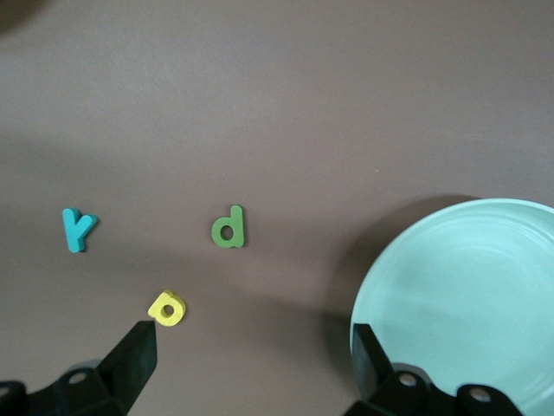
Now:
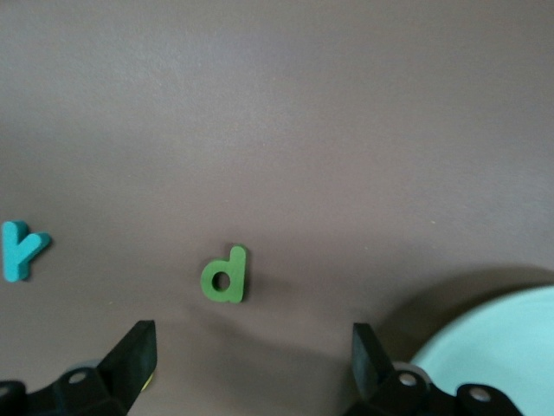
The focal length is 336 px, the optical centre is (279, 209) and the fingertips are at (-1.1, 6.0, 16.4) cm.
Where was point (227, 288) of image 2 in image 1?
[231, 237]
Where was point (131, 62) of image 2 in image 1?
[139, 79]
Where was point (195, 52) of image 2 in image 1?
[186, 65]
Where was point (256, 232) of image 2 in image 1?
[248, 194]
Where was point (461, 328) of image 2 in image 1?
[395, 246]
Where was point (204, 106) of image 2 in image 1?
[198, 105]
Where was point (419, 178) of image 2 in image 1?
[362, 139]
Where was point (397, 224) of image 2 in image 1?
[350, 176]
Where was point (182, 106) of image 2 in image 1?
[181, 107]
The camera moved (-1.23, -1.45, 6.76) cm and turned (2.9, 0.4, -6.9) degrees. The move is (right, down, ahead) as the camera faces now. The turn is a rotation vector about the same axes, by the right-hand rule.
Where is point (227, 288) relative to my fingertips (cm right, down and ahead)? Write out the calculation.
Match in image 1: (231, 237)
Lens distortion: small
Without the rotation = (231, 237) rotated by (-2.9, -0.4, 6.9) degrees = (224, 248)
Disparity in y = 248 - 288 = -40 px
Pixels from centre = 248 - 209 = 39 px
Depth = (focal length × move down - pixels from centre × move ahead) / disparity = (336 × (-1.45) - 39 × 6.76) / (-40) = (-487.2 - 263.64) / (-40) = -750.84 / (-40) = 18.8 cm
Right of the camera = (x - centre x) × depth / focal length = (227 - 279) × 18.8 / 336 = -2.9 cm
Down from the camera = (y - centre y) × depth / focal length = (288 - 209) × 18.8 / 336 = 4.4 cm
From the fingertips = (right, down, depth) - fingertips = (-2.9, 4.4, 18.8) - (-1.1, 6.0, 16.4) = (-1.8, -1.6, 2.4) cm
Between the fingers? no
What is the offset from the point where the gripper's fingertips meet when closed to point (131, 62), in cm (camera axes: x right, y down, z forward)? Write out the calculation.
Match in image 1: (139, 79)
Lens distortion: small
Without the rotation = (139, 79) rotated by (-2.9, -0.4, 6.9) degrees = (154, 82)
Disparity in x = 154 - 131 = 23 px
Pixels from centre = 154 - 279 = -125 px
Depth = (focal length × move right - pixels from centre × move ahead) / disparity = (336 × (-1.23) - (-125) × 6.76) / 23 = (-413.28 - (-845)) / 23 = 431.72 / 23 = 18.8 cm
Right of the camera = (x - centre x) × depth / focal length = (131 - 279) × 18.8 / 336 = -8.3 cm
Down from the camera = (y - centre y) × depth / focal length = (62 - 209) × 18.8 / 336 = -8.2 cm
From the fingertips = (right, down, depth) - fingertips = (-8.3, -8.2, 18.8) - (-1.1, 6.0, 16.4) = (-7.2, -14.2, 2.4) cm
Between the fingers? no
